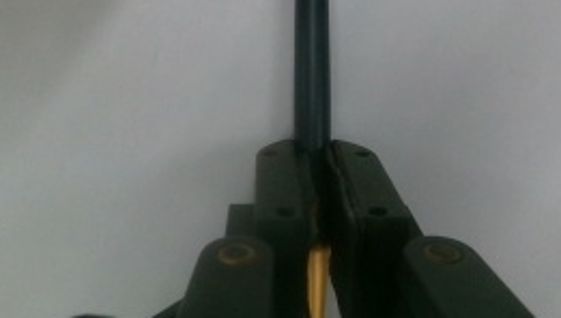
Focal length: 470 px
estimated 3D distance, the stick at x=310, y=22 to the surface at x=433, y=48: 0.03 metres
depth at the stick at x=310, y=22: 0.10 metres
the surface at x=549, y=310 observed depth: 0.12 metres
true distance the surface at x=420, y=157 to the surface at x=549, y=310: 0.05 metres
